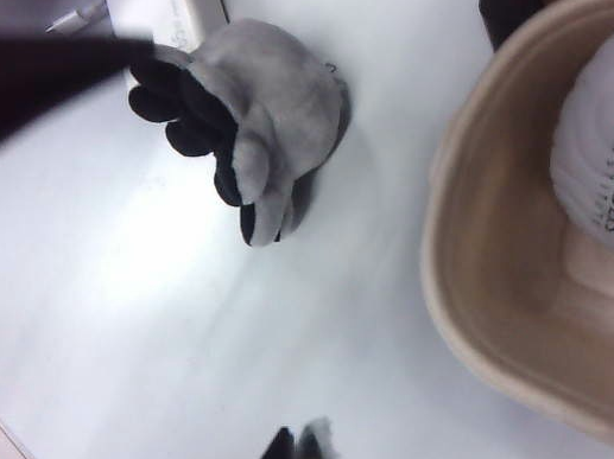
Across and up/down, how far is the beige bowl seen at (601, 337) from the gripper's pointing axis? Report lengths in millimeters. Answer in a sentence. It's 90 millimeters right and 41 millimeters down in the gripper's frame.
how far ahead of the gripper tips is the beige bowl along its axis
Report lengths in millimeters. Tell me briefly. 69 millimeters in the pointing direction.
